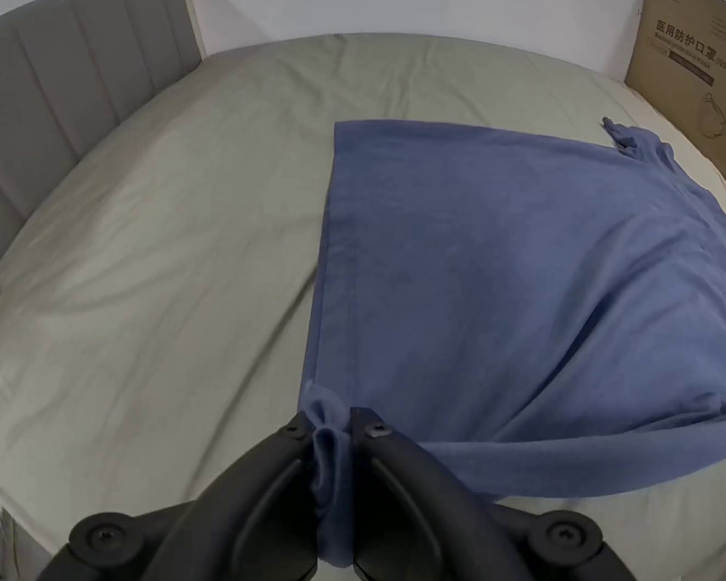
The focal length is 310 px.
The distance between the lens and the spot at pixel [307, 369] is 17.1 centimetres.
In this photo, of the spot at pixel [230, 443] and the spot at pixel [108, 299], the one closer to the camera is the spot at pixel [230, 443].
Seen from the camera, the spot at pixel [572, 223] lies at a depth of 23.5 centimetres.
